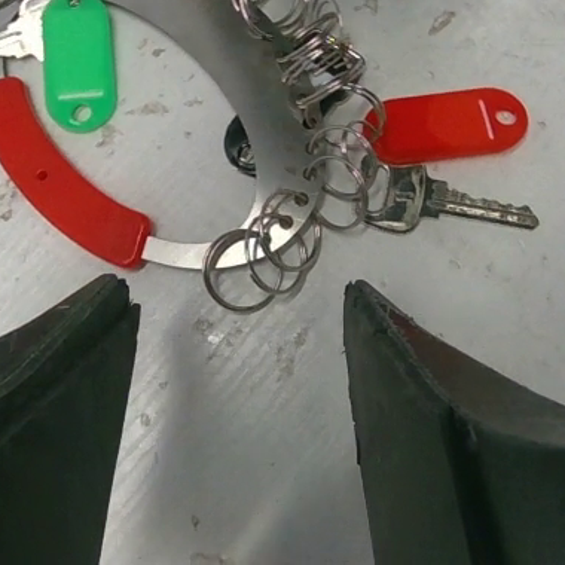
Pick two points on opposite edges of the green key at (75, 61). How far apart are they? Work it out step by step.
Physical size ≈ 2.2 cm
Edges: (44, 64), (114, 59)
Apparent size = √((114 − 44)² + (64 − 59)²) = 70 px
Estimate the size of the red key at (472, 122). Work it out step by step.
Physical size ≈ 4.3 cm
Edges: (383, 134), (527, 116)
Apparent size = √((527 − 383)² + (134 − 116)²) = 145 px
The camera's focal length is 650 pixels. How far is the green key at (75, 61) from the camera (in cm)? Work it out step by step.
Depth = focal length × physical size ÷ apparent size = 650 × 2.2 ÷ 70 = 20.4 cm
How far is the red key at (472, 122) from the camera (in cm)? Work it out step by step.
Depth = focal length × physical size ÷ apparent size = 650 × 4.3 ÷ 145 = 19.3 cm
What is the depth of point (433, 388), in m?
0.082
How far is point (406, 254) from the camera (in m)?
0.186
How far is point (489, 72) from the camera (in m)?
0.200
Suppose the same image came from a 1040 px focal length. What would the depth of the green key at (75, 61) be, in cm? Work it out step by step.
Depth = focal length × physical size ÷ apparent size = 1040 × 2.2 ÷ 70 = 32.7 cm
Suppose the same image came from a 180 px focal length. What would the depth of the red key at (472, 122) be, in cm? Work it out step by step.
Depth = focal length × physical size ÷ apparent size = 180 × 4.3 ÷ 145 = 5.3 cm
